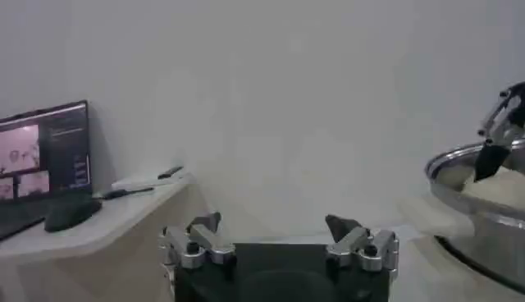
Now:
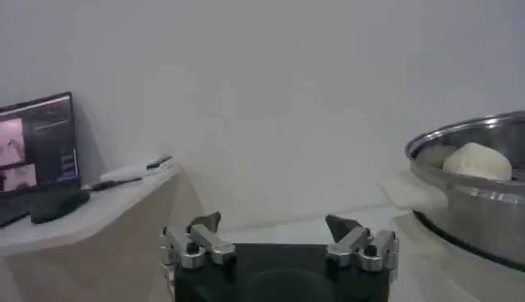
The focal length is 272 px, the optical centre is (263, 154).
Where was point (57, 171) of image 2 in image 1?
[70, 178]
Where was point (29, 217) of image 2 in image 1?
[42, 225]
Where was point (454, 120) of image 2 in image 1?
[475, 139]
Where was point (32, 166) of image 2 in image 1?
[46, 172]
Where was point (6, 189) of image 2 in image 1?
[19, 194]
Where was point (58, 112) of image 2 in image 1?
[74, 119]
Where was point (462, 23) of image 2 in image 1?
[481, 40]
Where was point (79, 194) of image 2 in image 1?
[92, 203]
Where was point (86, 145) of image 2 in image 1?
[99, 153]
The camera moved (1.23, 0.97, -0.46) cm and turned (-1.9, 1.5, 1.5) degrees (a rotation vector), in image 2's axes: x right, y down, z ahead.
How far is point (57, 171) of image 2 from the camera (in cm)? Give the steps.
Same point in image 1: (70, 178)
Lens distortion: small
With the camera's turn undone = (70, 178) rotated by (1.9, -1.5, -1.5) degrees = (60, 175)
Disparity in y = 175 - 171 = 4 px, too small to triangulate
Depth ~ 69.6 cm
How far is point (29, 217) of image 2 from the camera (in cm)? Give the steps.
Same point in image 1: (42, 225)
Lens distortion: small
With the camera's turn undone = (42, 225) rotated by (1.9, -1.5, -1.5) degrees = (34, 223)
Disparity in y = 223 - 217 = 6 px, too small to triangulate
Depth ~ 51.6 cm
